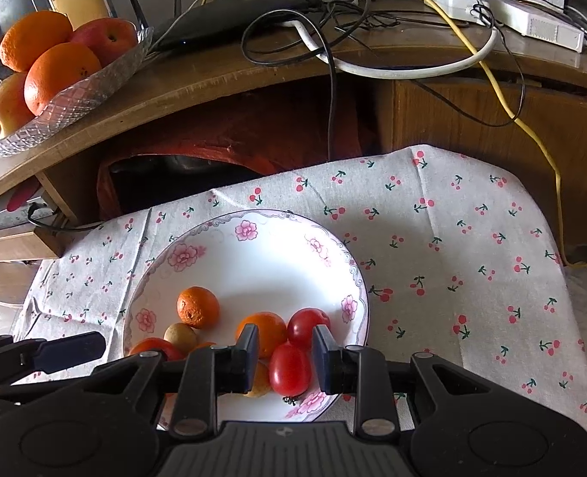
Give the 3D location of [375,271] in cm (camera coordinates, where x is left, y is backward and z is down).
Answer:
(-6.5, -24.6, 2.5)

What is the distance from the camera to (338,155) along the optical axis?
404 mm

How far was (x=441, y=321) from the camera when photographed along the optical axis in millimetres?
208

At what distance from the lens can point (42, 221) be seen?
1.140 feet

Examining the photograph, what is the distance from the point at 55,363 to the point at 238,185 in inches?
9.46

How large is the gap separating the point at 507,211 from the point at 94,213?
1.610ft

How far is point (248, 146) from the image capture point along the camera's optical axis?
341mm

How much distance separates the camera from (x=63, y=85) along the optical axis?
0.205 metres

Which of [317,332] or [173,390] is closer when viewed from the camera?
[173,390]

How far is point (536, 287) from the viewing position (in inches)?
7.80

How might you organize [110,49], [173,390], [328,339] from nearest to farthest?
[173,390] → [328,339] → [110,49]

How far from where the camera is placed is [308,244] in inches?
9.66

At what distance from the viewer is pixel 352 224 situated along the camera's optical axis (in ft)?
0.905

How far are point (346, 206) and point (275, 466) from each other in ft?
0.827

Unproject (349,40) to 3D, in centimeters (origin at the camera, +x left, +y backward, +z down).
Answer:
(-4.7, -22.9, -16.7)

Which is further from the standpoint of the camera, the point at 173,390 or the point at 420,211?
the point at 420,211

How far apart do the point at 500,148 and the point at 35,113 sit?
0.456m

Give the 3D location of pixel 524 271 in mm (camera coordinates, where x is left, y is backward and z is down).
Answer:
(-188, -209, 23)

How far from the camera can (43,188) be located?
31.8 cm

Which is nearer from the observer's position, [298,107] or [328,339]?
[328,339]

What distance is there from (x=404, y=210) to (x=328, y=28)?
0.595ft

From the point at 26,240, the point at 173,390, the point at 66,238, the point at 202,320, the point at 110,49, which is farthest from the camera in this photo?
the point at 66,238

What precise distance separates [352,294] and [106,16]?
48.3cm
